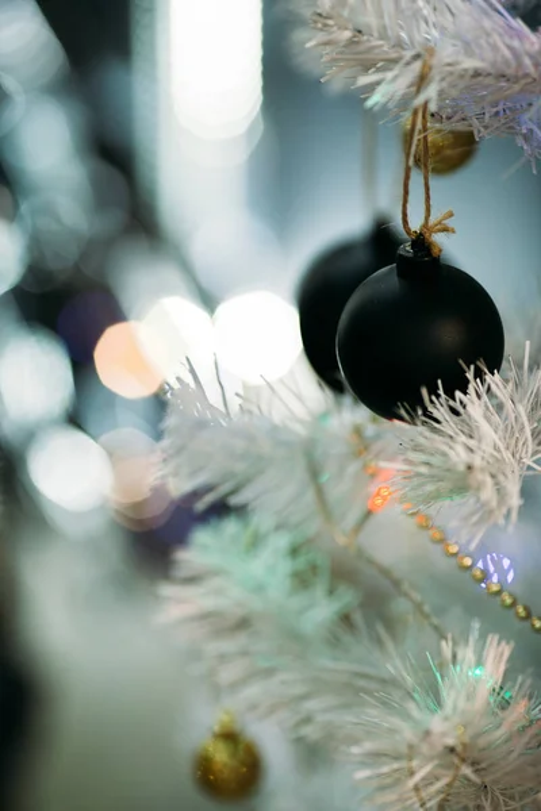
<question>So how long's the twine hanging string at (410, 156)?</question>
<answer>I'd put the twine hanging string at (410, 156) at 7.2cm.</answer>
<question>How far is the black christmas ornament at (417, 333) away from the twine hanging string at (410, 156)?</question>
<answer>They're about 5.9cm apart.</answer>
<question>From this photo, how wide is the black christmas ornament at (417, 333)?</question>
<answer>Best guess: 5.7cm.</answer>
